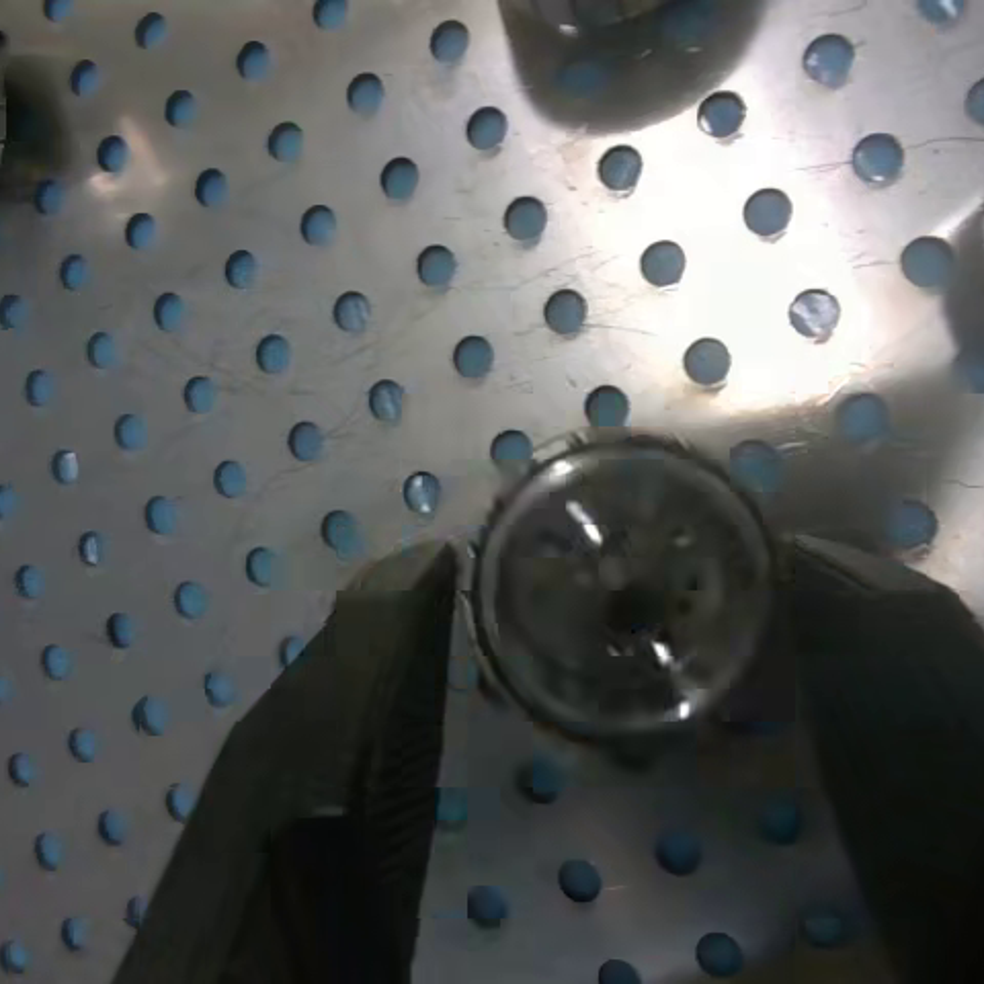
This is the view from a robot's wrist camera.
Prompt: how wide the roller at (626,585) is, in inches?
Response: Close to 1.5 inches.

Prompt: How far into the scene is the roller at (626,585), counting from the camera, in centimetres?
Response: Around 9.9 centimetres.

